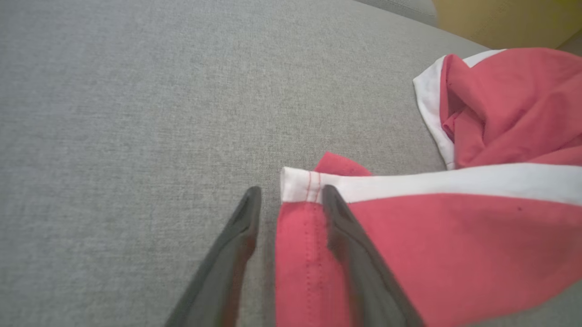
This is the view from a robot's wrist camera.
Query: How far off is pixel column 190, row 246 from whoever took this picture?
Result: It's 9.9 cm away.
Query: What's the spatial distance between pixel column 157, row 14 and pixel column 526, row 125?
Result: They're about 25.8 cm apart.
Query: Check whether pixel column 157, row 14 lies at a greater depth than pixel column 526, row 125. (yes/no)
Result: yes
